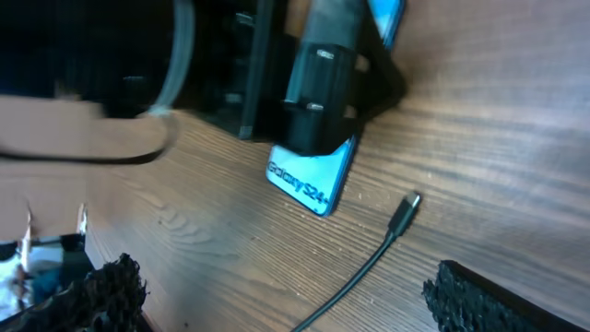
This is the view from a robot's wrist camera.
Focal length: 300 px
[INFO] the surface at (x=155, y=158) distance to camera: 18 inches
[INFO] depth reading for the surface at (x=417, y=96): 7 inches
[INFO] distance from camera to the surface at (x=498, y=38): 6 inches
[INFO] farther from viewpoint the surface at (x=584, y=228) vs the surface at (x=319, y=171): the surface at (x=319, y=171)
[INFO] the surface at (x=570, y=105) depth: 5 inches
